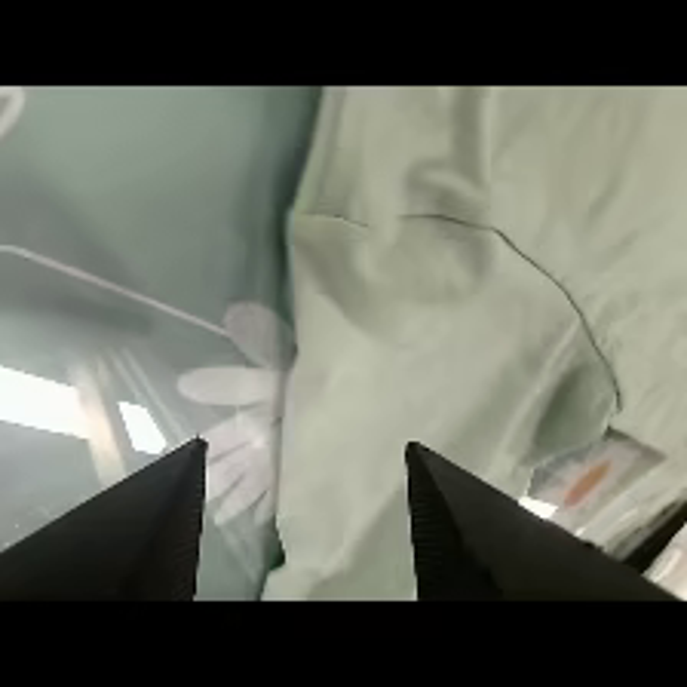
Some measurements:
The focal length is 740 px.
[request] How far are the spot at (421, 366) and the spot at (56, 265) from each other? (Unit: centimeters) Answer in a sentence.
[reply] The spot at (421, 366) and the spot at (56, 265) sit about 14.8 centimeters from each other.
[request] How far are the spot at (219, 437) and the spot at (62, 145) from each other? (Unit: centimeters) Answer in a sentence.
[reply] The spot at (219, 437) and the spot at (62, 145) sit about 10.5 centimeters from each other.
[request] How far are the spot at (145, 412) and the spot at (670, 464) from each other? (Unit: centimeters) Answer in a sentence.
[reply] The spot at (145, 412) and the spot at (670, 464) sit about 53.7 centimeters from each other.
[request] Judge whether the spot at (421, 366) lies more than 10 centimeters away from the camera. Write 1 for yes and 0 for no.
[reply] 1
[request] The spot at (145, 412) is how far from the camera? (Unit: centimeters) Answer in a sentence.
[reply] From the viewpoint of this photo, the spot at (145, 412) is 19.3 centimeters away.
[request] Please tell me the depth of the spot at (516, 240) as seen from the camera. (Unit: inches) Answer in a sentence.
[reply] The depth of the spot at (516, 240) is 10.0 inches.
